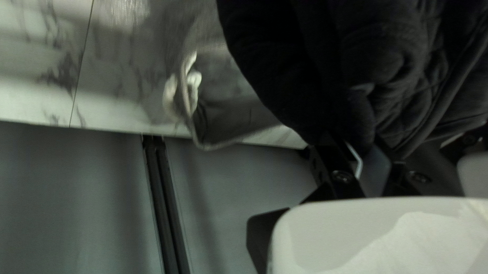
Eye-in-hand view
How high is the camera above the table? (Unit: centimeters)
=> The camera is at 36.5 cm.
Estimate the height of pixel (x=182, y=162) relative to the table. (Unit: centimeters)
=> Its height is 5.4 cm.
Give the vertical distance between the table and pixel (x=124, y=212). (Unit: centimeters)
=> It's 15.7 cm up.
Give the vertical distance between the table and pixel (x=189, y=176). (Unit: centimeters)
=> It's 8.7 cm up.
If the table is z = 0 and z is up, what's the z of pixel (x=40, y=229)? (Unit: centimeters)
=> Its height is 17.0 cm.
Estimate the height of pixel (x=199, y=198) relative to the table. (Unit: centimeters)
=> Its height is 14.0 cm.
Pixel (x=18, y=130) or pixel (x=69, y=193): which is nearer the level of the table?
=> Pixel (x=18, y=130) is lower.
